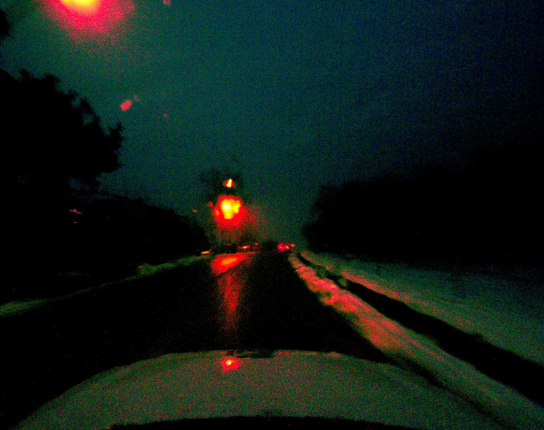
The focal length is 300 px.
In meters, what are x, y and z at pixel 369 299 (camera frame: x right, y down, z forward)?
(2.20, 1.93, 6.83)

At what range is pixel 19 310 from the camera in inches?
228

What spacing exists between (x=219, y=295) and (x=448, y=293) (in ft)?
18.1

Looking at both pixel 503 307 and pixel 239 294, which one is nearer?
pixel 503 307

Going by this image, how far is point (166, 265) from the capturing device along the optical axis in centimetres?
1688

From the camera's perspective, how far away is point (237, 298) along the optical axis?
24.6 feet

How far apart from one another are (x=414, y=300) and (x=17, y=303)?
8584 mm

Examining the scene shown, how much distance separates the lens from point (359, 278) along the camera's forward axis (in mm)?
9969

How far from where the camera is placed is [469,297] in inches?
254

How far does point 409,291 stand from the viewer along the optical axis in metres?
7.14

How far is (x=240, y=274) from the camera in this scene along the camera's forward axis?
515 inches

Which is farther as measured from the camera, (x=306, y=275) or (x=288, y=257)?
(x=288, y=257)

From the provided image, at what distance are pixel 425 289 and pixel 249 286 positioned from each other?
492cm

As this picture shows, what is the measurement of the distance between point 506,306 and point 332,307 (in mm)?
3137

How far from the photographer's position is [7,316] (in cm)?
545

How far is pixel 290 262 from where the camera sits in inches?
765

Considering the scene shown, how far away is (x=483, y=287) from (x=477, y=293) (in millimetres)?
2979

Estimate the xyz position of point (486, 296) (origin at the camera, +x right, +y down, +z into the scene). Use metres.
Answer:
(4.78, 1.85, 7.00)

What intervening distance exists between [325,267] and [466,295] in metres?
8.26

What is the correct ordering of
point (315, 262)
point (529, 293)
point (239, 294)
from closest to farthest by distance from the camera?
point (239, 294) → point (529, 293) → point (315, 262)

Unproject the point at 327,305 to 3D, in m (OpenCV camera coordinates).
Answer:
(1.24, 2.07, 6.73)

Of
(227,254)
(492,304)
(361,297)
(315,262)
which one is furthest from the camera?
(227,254)

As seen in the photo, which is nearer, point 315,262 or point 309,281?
point 309,281
